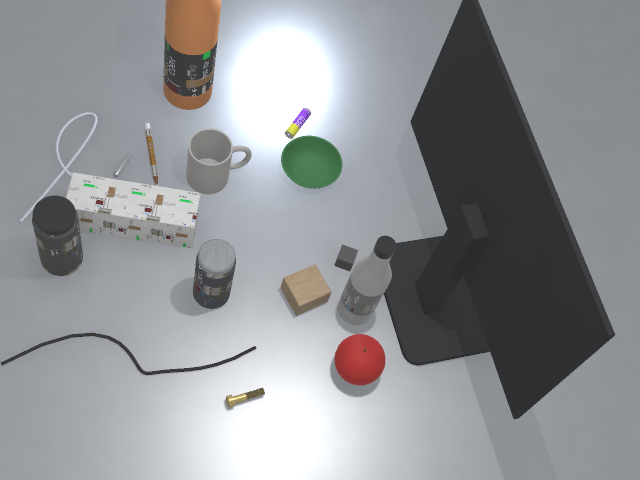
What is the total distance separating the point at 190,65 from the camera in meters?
1.587

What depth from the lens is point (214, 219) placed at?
160.4 centimetres

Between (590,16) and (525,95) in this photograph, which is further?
(590,16)

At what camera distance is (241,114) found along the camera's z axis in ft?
5.619

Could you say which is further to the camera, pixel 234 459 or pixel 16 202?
pixel 16 202

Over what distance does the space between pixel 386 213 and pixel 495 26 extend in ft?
1.692

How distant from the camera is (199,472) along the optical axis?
1.403 m

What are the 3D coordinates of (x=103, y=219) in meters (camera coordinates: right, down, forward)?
(-0.345, -0.033, 1.511)

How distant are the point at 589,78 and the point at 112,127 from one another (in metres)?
0.939

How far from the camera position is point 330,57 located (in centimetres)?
180.7

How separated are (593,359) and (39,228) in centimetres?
92.3

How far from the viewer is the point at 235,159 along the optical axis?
5.467ft

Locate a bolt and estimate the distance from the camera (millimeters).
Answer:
[244,397], 1453 millimeters

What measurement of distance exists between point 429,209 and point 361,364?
363 millimetres

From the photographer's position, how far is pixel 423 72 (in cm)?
182.7

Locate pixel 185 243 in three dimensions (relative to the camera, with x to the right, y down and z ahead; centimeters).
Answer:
(-22.1, 0.6, 155.8)

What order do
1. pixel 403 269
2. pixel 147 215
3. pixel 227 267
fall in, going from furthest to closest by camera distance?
pixel 403 269 > pixel 147 215 > pixel 227 267

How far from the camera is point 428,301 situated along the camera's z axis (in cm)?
154.6
